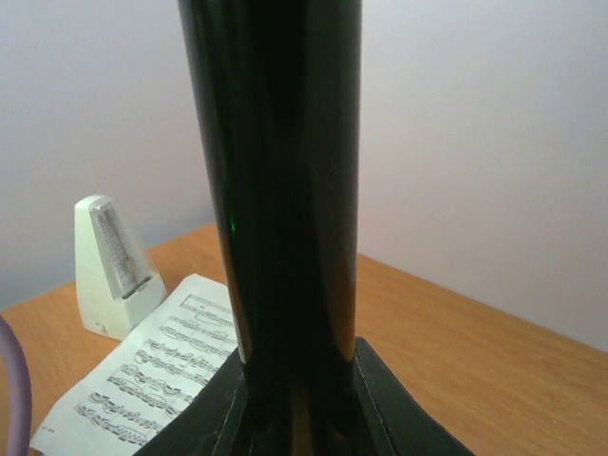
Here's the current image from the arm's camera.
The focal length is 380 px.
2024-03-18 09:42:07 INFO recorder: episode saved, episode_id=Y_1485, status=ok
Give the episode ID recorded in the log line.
Y_1485

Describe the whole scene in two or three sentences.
A tall, shiny black object blocks the centre of the view, with dark gripper fingers at the bottom edge. Behind it, a wooden surface against a plain pale wall holds a white metronome and a page of printed music on the left. Part of a purple cable-like curve shows at the lower left edge.

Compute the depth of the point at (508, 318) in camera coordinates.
~54.8 cm

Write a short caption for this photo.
Metronome and sheet music behind a black object

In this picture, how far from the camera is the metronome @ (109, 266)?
~49.6 cm

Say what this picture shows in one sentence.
A glossy black, tapering object fills the middle of the view above dark gripper fingers, with a white metronome and a sheet of music on a wooden surface behind it.

